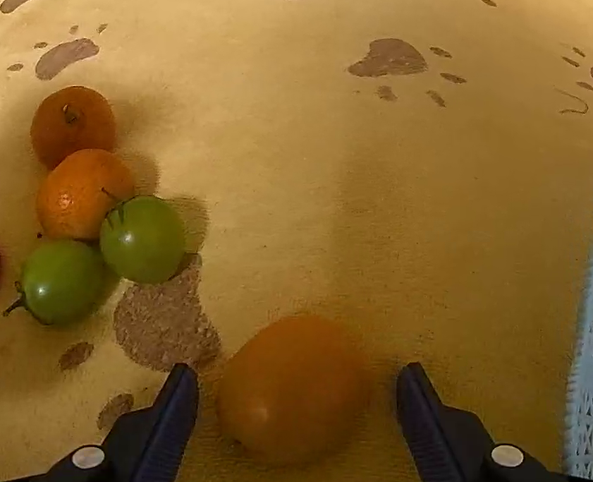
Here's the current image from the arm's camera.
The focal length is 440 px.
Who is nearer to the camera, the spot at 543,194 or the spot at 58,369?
It's the spot at 58,369.

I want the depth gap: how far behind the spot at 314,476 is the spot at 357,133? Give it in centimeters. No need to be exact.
by 7 cm

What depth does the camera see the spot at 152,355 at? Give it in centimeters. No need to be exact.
The depth is 13 cm.

